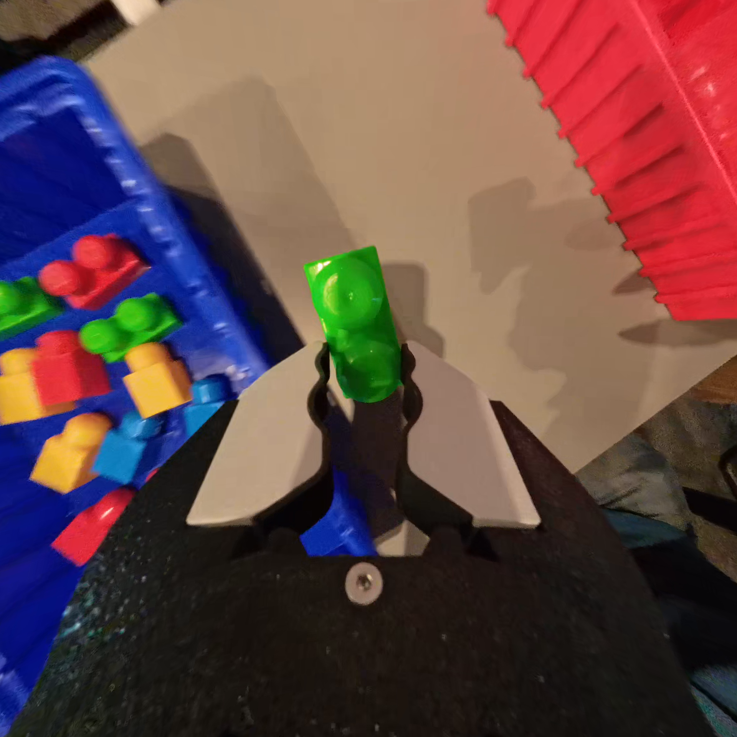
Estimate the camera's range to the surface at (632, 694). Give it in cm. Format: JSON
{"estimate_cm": 3.9}
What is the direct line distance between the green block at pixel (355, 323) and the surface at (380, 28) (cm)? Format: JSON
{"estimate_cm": 33.5}
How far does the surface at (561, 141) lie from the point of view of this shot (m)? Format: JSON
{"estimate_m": 0.302}
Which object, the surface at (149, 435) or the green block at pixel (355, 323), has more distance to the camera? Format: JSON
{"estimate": "surface at (149, 435)"}
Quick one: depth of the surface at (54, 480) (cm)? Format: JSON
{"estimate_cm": 25.7}
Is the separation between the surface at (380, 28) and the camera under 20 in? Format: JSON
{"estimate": true}
